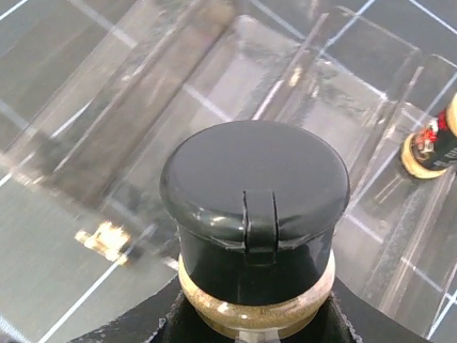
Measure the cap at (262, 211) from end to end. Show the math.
Actual size ≈ 4.3 cm
Edges: (234, 121), (290, 299)
Size in pixels = √((290 − 234)² + (299 − 121)²) = 187 px
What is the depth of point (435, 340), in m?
0.307
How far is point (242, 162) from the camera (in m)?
0.089
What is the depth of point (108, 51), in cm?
34.1
